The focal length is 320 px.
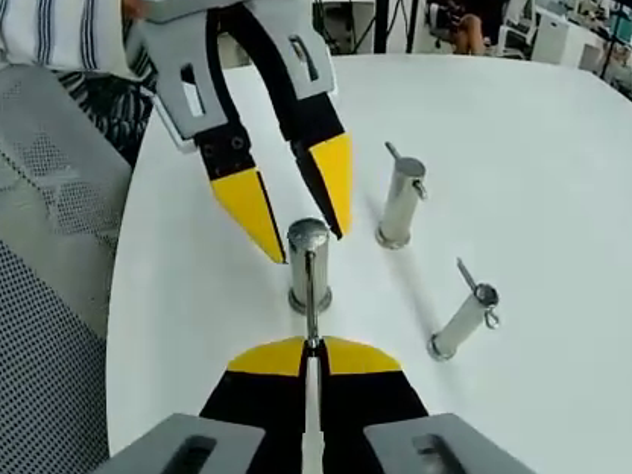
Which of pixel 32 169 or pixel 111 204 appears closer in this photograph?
pixel 32 169

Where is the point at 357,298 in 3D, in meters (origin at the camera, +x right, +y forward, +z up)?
(0.027, 0.202, -0.039)

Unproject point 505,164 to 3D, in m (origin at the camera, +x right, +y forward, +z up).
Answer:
(0.203, 0.294, 0.070)

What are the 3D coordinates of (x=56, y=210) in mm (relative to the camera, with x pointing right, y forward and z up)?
(-207, 196, 14)

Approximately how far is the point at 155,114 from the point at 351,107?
255 millimetres

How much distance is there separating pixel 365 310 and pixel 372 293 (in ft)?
0.043

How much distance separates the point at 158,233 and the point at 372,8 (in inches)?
80.99

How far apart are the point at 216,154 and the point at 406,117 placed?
0.935ft

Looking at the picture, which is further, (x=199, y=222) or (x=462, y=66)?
(x=462, y=66)

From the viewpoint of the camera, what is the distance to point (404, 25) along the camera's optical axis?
1668mm

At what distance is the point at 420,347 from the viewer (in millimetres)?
179

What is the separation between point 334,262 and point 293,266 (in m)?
0.059

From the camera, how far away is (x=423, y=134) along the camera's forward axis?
32.6 centimetres

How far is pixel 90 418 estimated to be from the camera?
15.3 cm

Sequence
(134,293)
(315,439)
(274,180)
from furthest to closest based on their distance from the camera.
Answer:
(274,180), (134,293), (315,439)

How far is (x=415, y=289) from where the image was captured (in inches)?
8.08

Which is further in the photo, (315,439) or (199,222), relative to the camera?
(199,222)

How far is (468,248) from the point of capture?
22.6cm

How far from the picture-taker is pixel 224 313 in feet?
0.632

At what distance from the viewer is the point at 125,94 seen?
2.166ft

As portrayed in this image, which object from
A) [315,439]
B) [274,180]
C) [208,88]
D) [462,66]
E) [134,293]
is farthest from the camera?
[462,66]

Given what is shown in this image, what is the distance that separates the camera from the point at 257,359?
0.304 ft

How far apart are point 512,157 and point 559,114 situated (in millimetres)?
231
